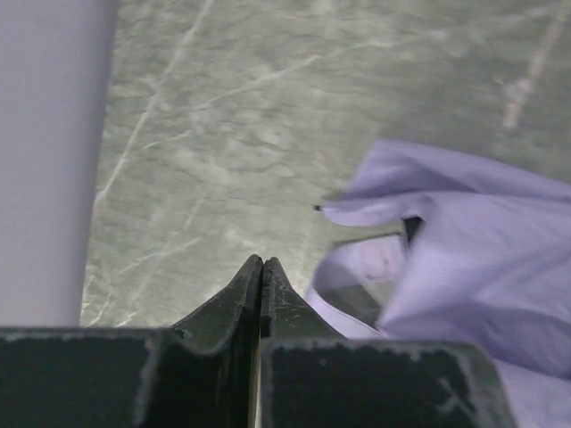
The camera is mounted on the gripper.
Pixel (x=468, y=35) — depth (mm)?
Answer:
212mm.
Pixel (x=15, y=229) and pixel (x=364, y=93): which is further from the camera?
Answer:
Pixel (x=15, y=229).
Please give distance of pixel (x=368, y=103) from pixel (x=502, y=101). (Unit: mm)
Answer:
73mm.
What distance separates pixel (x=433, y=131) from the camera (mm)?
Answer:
228mm.
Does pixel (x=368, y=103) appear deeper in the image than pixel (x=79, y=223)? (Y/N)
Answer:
N.
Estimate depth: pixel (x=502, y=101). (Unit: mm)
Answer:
213mm.
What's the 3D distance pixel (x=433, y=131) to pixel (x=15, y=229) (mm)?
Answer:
306mm.
